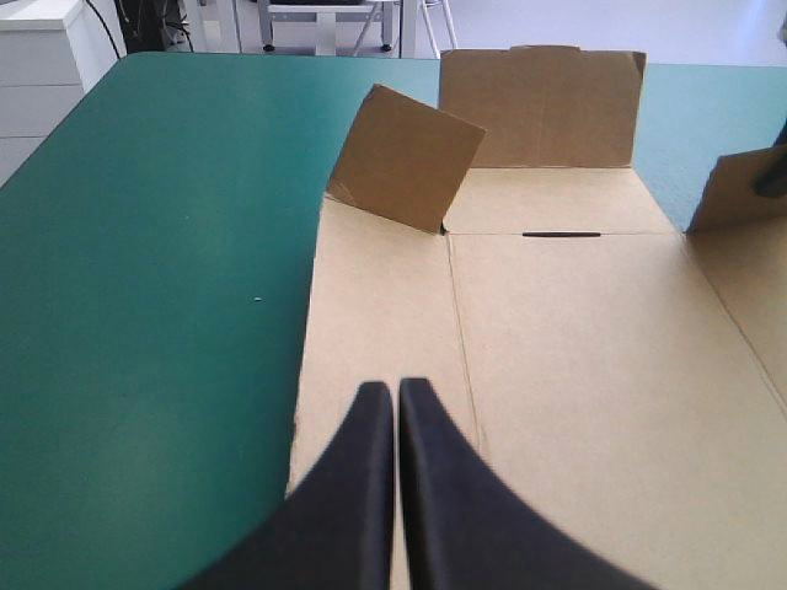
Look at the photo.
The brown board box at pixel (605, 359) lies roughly two hundred seventy-six millimetres from the fingertips.
